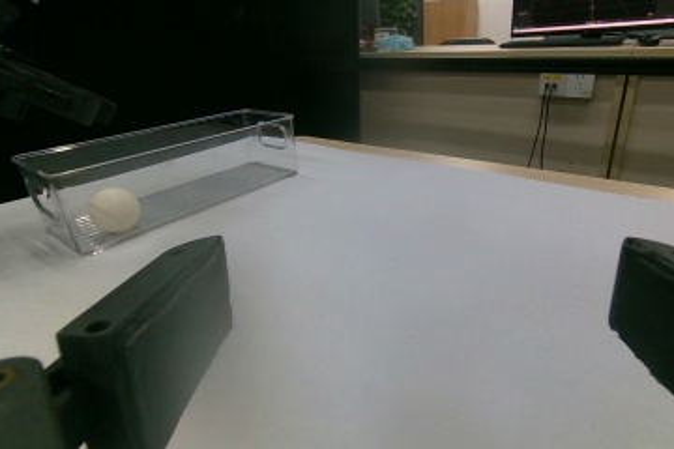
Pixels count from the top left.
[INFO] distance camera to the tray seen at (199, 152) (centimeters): 40.4
